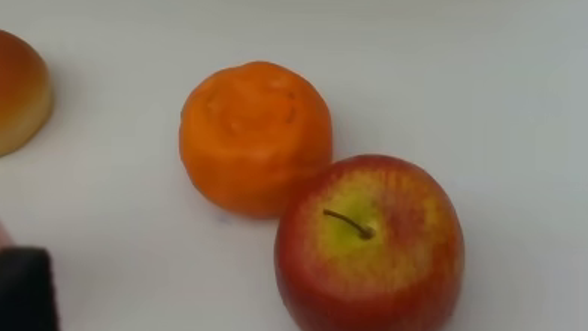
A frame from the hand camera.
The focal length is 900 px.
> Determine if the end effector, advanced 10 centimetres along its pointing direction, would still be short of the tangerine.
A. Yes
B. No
A.
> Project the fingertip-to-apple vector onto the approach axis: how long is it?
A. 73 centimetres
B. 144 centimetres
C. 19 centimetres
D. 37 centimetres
C.
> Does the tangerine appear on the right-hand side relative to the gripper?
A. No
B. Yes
A.
